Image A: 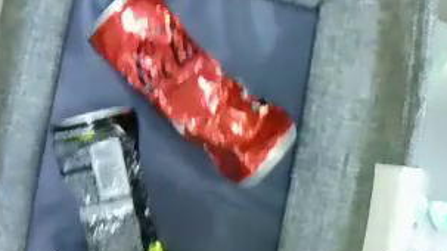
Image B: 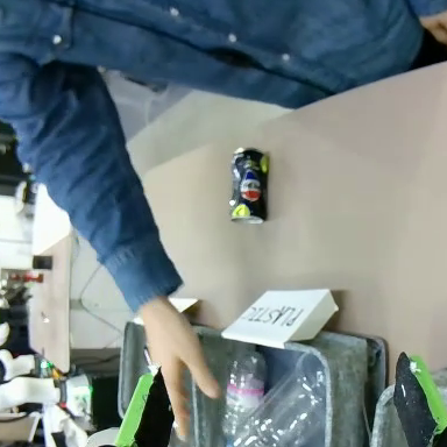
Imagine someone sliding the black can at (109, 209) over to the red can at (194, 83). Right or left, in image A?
right

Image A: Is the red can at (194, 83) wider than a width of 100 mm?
nope

